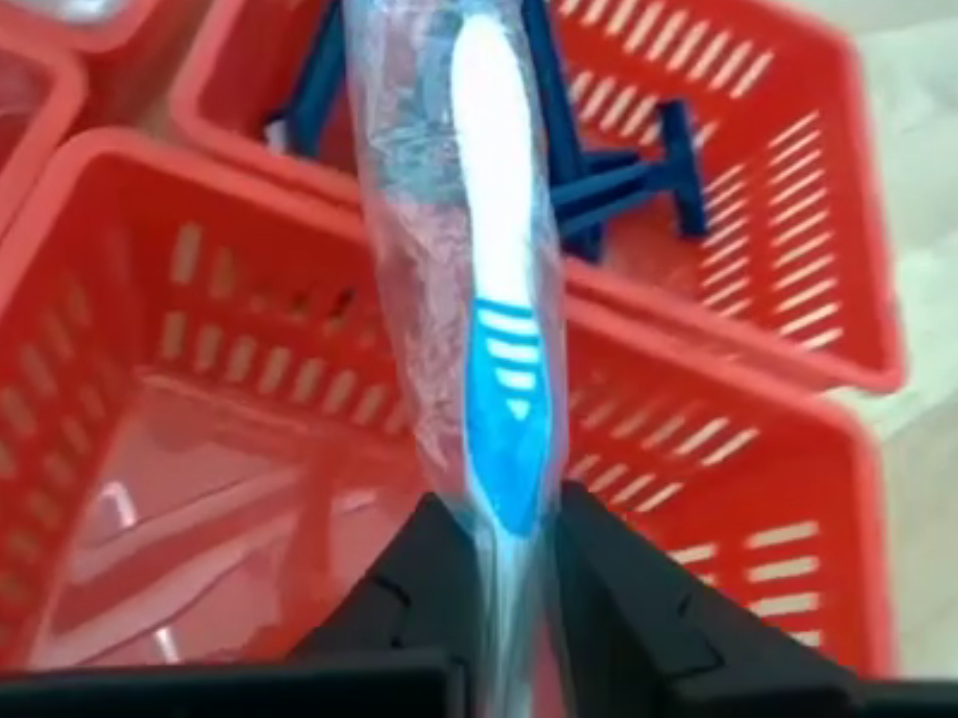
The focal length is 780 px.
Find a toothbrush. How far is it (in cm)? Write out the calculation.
Pixel: (507, 404)
Edges: (465, 406), (554, 403)
Apparent span = √((554 − 465)² + (406 − 403)²) = 89 px
Actual span ≈ 1.2 cm
Depth = focal length × actual span ÷ apparent span = 780 × 1.2 ÷ 89 = 10.5 cm
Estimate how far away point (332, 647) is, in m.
0.062
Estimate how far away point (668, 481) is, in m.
0.173
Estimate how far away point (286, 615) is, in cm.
15.6
